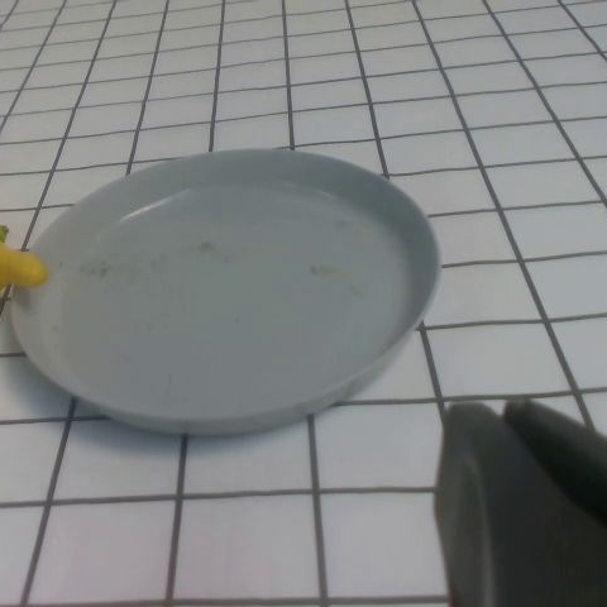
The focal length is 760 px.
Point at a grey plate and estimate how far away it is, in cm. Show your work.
Location: (223, 286)
Edge pixels: (13, 328), (439, 257)
Apparent size = √((439 - 13)² + (328 - 257)²) = 432 px
True size ≈ 18.6 cm
Depth = focal length · true size / apparent size = 760 · 18.6 / 432 = 32.7 cm
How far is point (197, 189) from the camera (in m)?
0.416
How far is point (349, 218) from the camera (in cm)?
37.8
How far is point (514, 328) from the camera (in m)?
0.316
